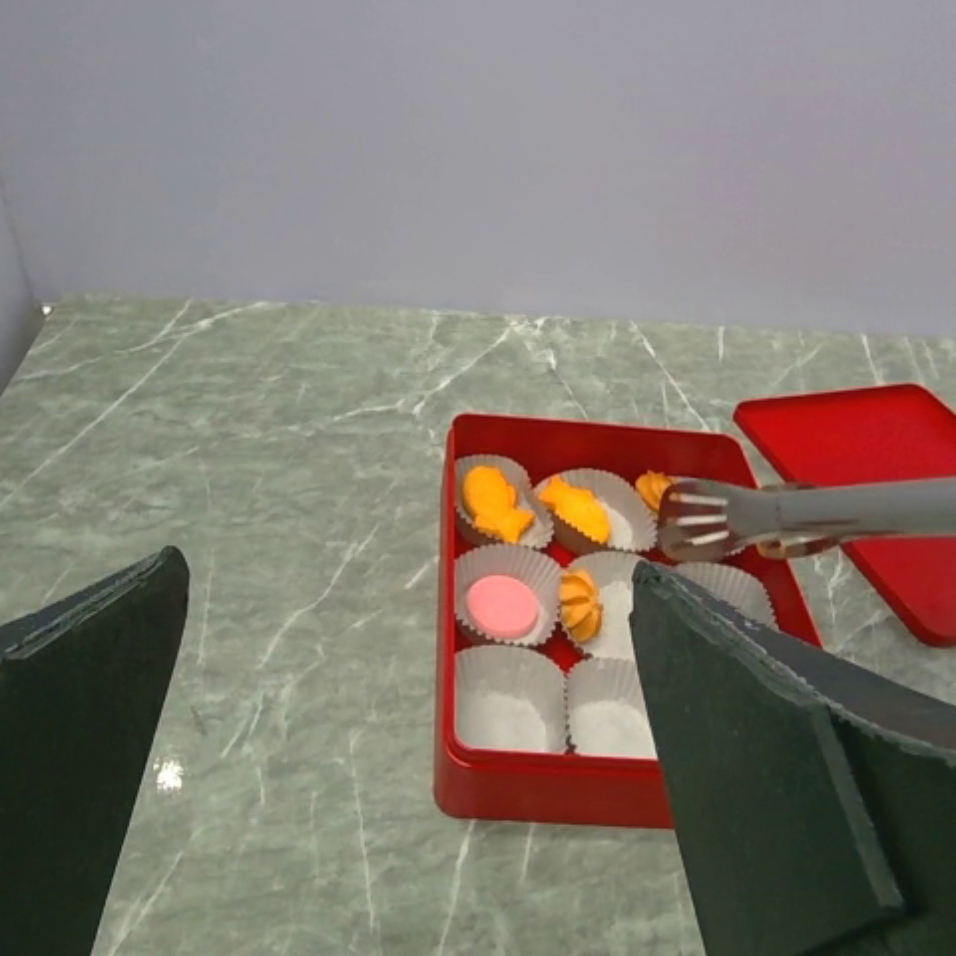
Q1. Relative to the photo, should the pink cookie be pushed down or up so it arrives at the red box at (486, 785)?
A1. down

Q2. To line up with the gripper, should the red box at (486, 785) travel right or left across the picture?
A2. left

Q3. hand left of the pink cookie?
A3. yes

